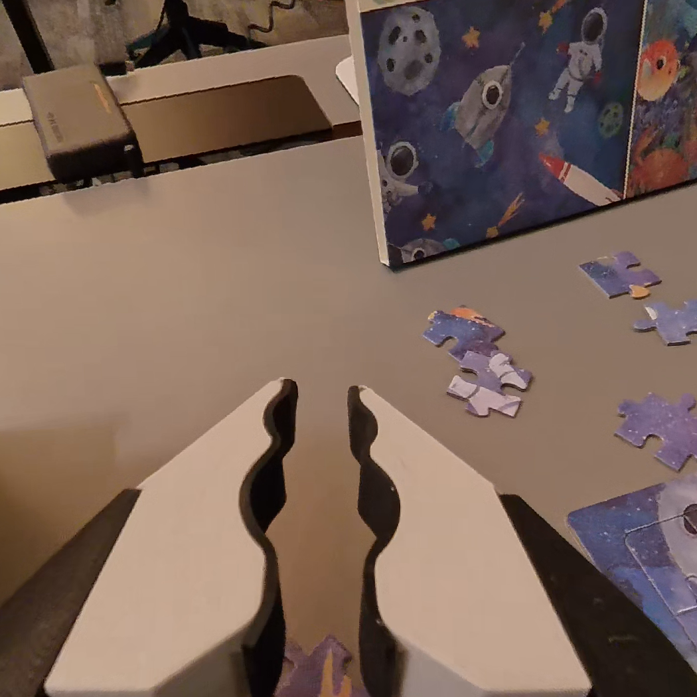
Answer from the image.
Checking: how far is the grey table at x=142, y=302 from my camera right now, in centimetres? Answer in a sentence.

Along the camera's viewing axis, the grey table at x=142, y=302 is 29 centimetres out.

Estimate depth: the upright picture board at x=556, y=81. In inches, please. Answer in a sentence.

The upright picture board at x=556, y=81 lies at roughly 12 inches from the camera.

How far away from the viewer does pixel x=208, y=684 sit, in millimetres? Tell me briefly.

The camera is separated from pixel x=208, y=684 by 59 millimetres.

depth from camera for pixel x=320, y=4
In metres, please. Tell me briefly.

The distance from the camera to pixel x=320, y=4 is 2.81 metres.

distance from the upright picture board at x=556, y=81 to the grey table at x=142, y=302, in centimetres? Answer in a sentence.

The segment joining the upright picture board at x=556, y=81 and the grey table at x=142, y=302 has a length of 24 centimetres.

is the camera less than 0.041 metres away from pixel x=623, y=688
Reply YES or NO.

NO

